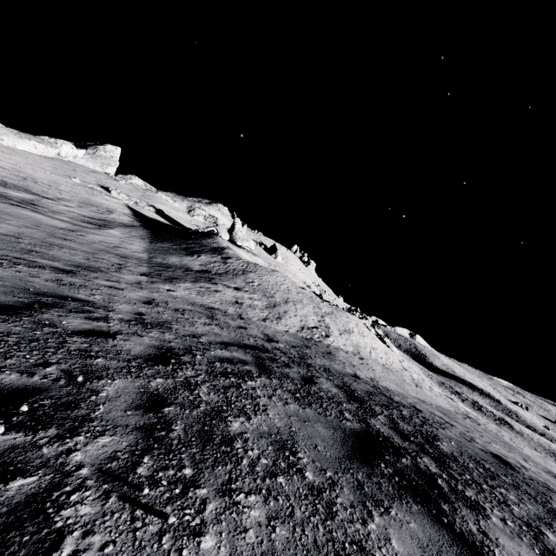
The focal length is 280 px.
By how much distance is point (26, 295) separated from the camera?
4613 millimetres

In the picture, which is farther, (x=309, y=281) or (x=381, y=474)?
(x=309, y=281)

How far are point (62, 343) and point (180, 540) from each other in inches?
113

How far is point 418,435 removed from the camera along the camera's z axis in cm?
503

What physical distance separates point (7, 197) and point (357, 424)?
20.9m

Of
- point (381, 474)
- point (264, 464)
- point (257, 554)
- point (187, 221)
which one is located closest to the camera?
point (257, 554)

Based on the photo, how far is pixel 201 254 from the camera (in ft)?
63.5

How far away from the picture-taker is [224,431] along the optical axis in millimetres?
2723

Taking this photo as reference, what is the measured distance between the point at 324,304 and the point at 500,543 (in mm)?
20235

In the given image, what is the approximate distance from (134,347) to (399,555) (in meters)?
3.82

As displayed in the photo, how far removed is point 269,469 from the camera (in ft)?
7.80

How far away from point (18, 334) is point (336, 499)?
3.73 metres

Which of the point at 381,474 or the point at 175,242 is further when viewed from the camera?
the point at 175,242

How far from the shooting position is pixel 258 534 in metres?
1.69

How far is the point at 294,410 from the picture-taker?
397 cm

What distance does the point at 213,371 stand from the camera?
14.3ft

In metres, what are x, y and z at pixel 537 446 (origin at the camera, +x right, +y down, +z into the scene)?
(46.23, 29.97, 49.56)

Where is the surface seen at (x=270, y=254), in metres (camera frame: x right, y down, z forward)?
(-1.49, -4.64, 56.03)

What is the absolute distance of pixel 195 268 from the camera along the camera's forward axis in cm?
1669

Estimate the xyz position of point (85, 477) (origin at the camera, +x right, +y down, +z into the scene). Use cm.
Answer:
(-114, 118, 164)

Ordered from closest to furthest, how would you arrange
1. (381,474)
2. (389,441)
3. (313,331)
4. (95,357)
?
(381,474)
(95,357)
(389,441)
(313,331)

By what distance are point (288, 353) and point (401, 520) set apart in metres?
6.30

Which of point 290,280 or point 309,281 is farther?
point 309,281
